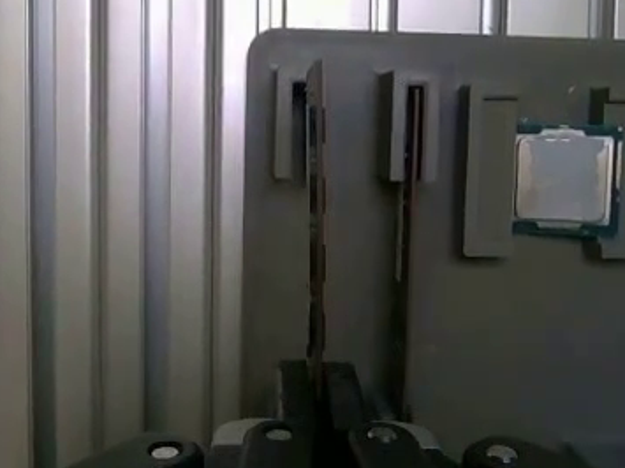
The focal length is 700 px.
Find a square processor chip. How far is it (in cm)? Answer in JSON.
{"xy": [567, 164], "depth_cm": 23.0}
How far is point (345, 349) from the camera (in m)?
0.240
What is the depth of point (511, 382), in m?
0.243
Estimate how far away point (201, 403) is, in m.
0.247
